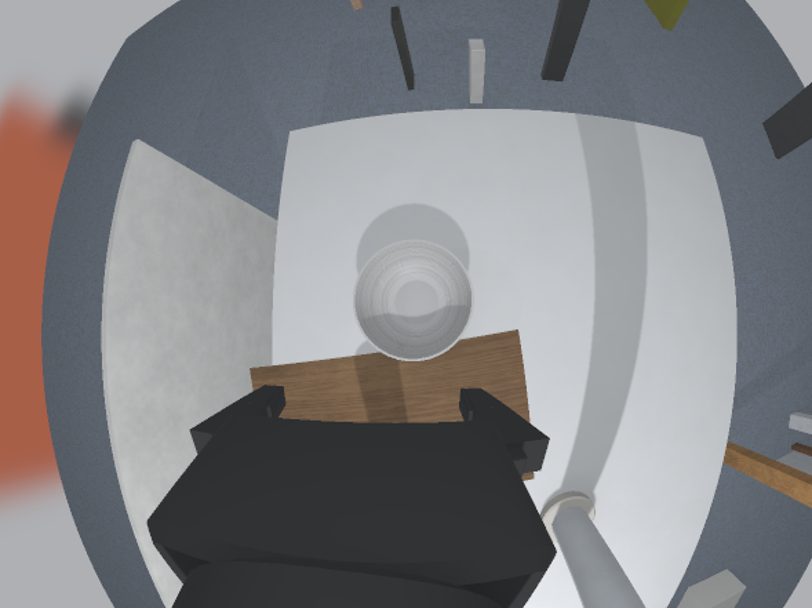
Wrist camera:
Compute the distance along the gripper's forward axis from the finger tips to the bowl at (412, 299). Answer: The bowl at (412, 299): 30.5 centimetres.
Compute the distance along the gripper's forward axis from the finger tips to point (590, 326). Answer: Point (590, 326): 25.1 centimetres.
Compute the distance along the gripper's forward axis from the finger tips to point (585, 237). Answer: Point (585, 237): 28.8 centimetres.
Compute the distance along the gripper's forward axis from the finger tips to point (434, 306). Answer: Point (434, 306): 29.7 centimetres.
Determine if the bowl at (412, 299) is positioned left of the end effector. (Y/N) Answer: N
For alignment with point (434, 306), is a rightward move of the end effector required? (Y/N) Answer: Y
